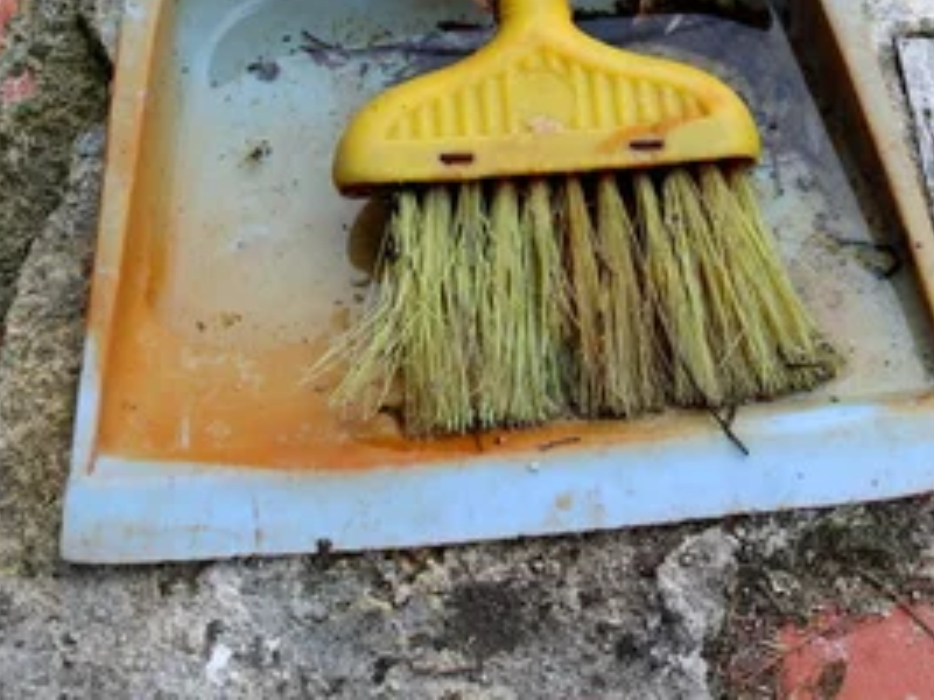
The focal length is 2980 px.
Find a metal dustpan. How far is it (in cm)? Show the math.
Position in the image: (302, 250)
Opposite edges: (99, 243), (911, 166)
Apparent size = √((911 - 99)² + (243 - 166)²) = 816 px
Physical size ≈ 21.2 cm
Distance = focal length · physical size / apparent size = 2980 · 21.2 / 816 = 77.4 cm
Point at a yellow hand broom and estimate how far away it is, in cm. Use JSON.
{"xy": [557, 162], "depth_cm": 74.5}
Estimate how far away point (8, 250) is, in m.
0.780
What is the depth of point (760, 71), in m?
0.816
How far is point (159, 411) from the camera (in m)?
0.737
